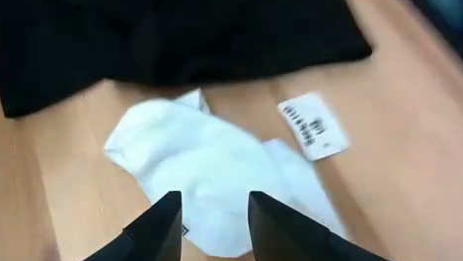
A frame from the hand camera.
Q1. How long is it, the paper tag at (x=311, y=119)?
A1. about 0.048 meters

